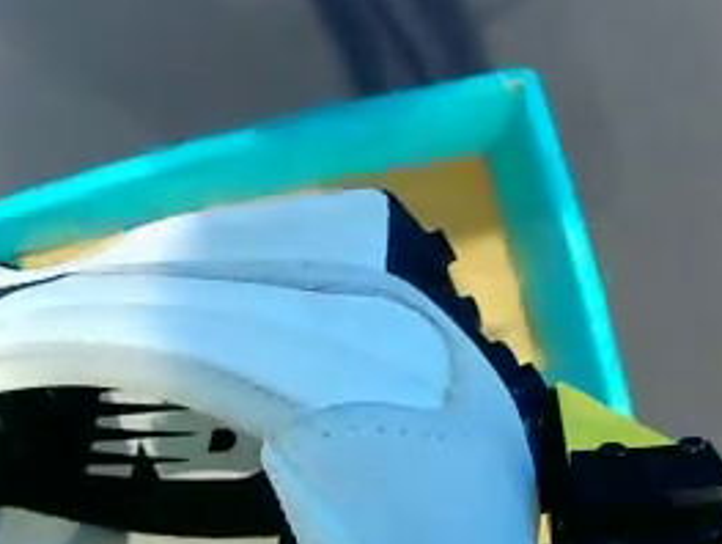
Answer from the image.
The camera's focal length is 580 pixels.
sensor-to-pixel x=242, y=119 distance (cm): 37.7
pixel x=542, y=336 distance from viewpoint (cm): 34.2
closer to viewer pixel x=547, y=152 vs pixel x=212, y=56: pixel x=547, y=152
